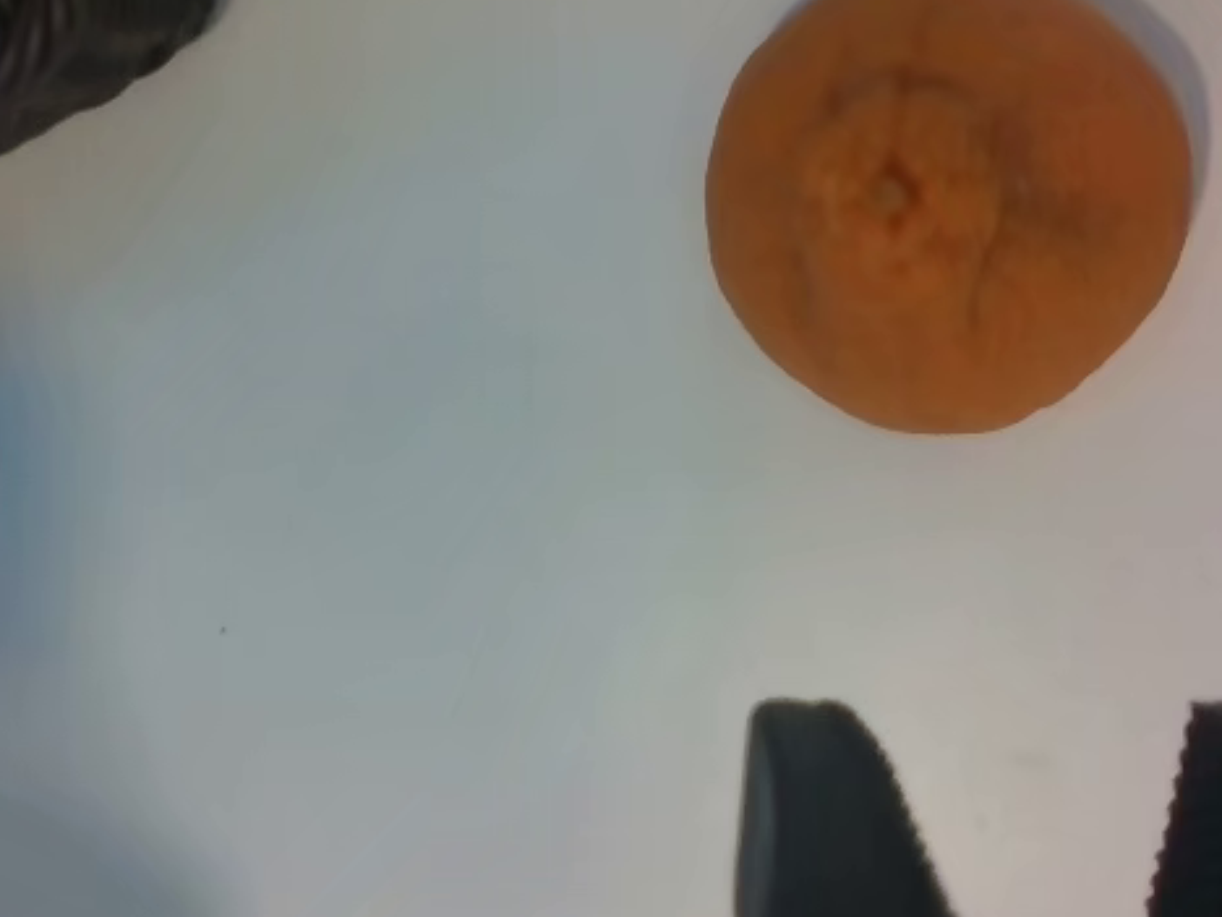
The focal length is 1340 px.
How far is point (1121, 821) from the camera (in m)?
0.311
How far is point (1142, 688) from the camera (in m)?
0.307
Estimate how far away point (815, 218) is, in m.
0.259
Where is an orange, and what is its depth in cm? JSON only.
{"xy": [949, 165], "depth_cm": 24.8}
